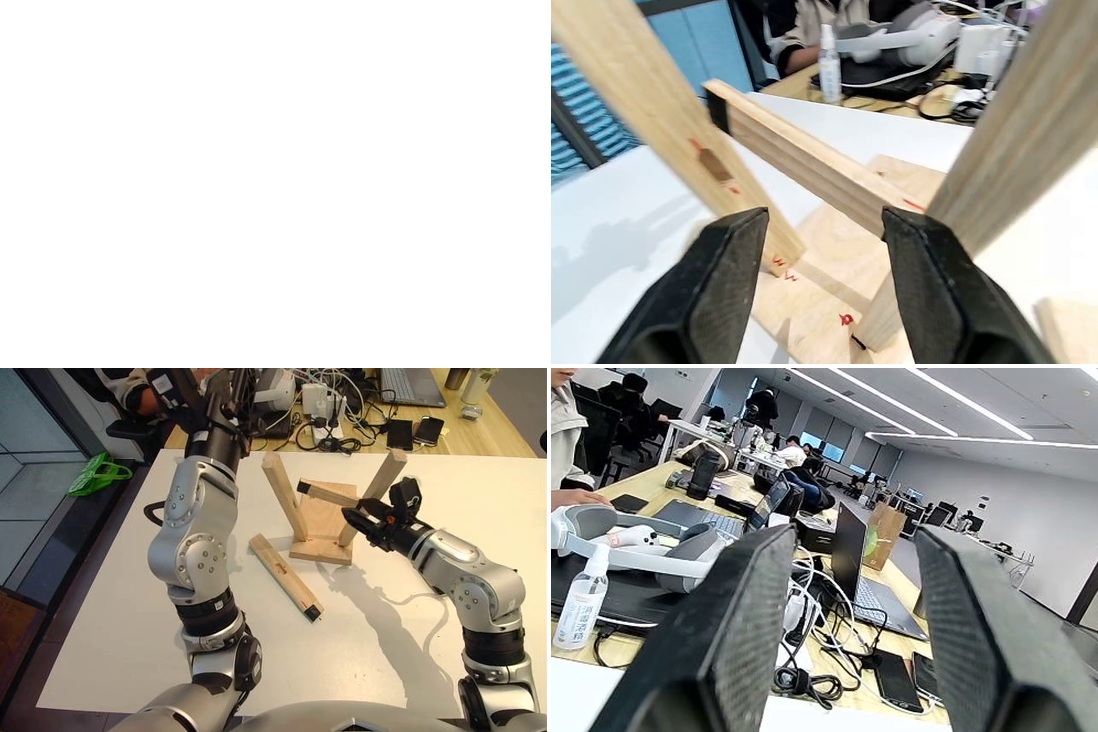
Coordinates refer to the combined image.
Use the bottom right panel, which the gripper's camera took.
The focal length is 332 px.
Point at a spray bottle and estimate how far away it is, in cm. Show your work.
Pixel: (583, 600)
Opposite edges: (565, 649), (606, 542)
Size in the image = √((606 − 565)² + (649 − 542)²) = 115 px
True size ≈ 14.5 cm
Distance = focal length × true size ÷ size in the image = 332 × 14.5 ÷ 115 = 41.9 cm
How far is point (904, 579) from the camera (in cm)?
153.5
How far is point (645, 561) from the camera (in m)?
0.535
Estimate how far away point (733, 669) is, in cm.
6.1
